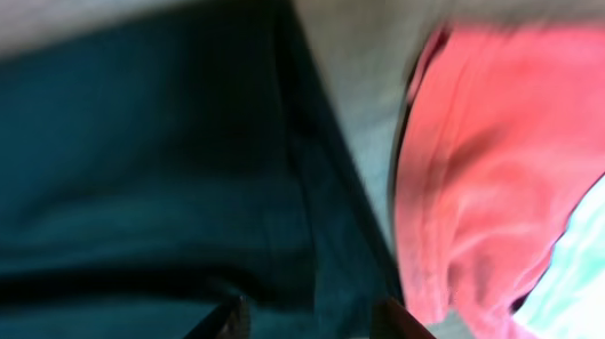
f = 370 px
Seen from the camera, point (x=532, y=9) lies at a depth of 12.3 cm.
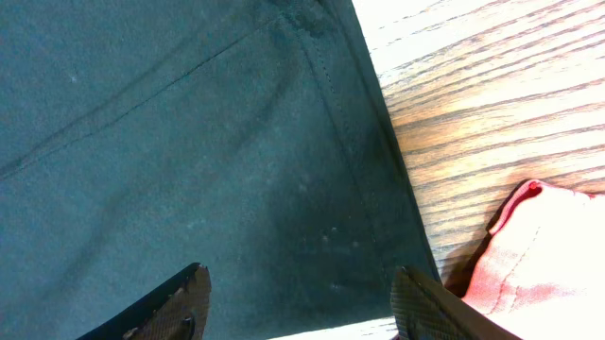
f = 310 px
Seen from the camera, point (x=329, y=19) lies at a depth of 12.9 cm.
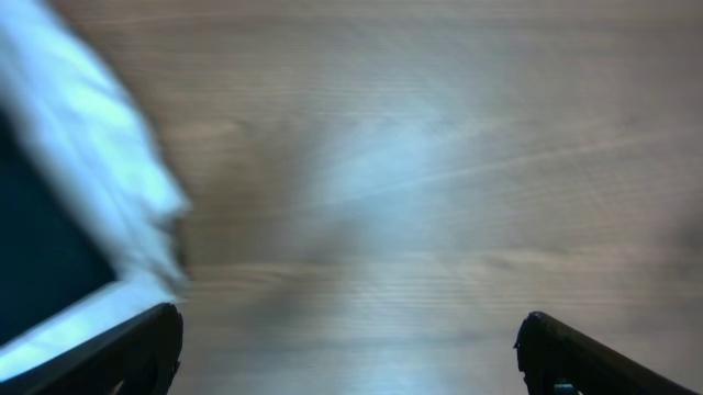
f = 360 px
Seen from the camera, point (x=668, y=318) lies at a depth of 34.1 cm.
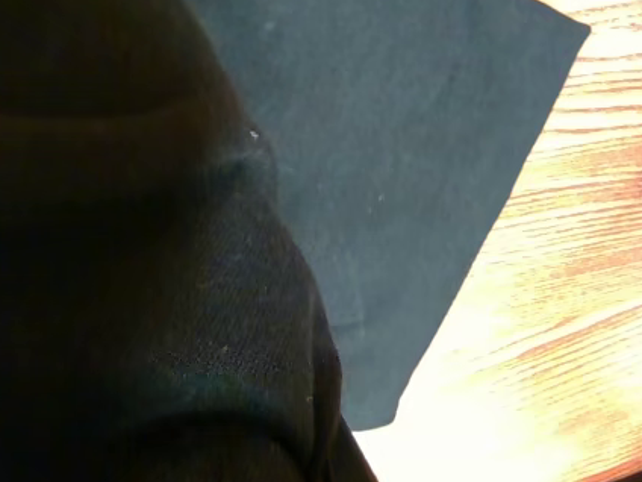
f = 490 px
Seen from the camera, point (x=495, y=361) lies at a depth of 29.7 cm.
